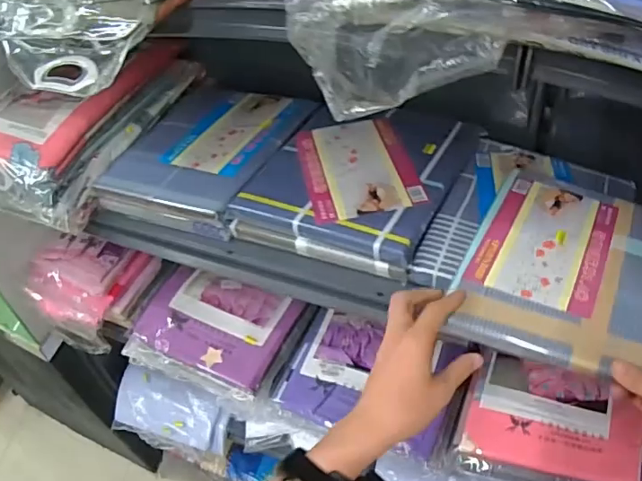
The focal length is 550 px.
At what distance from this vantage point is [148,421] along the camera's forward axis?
4.261ft

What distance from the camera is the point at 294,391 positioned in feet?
2.836

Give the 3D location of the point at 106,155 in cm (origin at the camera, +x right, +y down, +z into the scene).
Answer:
(-33.8, -13.6, 81.0)

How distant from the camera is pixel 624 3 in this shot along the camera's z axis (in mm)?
279

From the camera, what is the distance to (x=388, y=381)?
45.8cm

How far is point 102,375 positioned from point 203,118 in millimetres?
809

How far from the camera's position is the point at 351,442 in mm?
431

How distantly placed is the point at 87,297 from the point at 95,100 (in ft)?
1.258

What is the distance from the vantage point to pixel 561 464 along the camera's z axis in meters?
0.691

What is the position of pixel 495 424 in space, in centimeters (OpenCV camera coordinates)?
(25.1, 27.1, 74.9)

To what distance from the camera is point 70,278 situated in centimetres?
104.0

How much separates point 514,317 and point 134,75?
0.710 metres

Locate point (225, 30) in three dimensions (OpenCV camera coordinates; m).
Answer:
(-0.095, -0.191, 0.478)

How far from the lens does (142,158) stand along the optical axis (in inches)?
31.44

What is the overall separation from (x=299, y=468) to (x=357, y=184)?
1.223 ft

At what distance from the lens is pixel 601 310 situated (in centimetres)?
50.2
